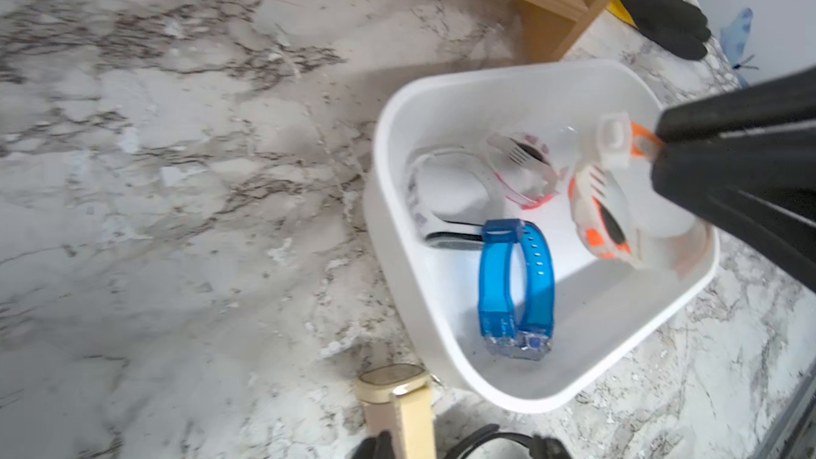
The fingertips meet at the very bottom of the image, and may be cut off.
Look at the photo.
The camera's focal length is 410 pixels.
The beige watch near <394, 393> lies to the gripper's left.
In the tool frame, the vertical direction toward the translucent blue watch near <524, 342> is down.
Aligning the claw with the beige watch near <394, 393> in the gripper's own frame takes 3 cm left and 5 cm down.
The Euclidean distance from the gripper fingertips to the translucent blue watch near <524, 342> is 13 cm.
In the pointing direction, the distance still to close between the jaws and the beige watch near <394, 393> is 7 cm.
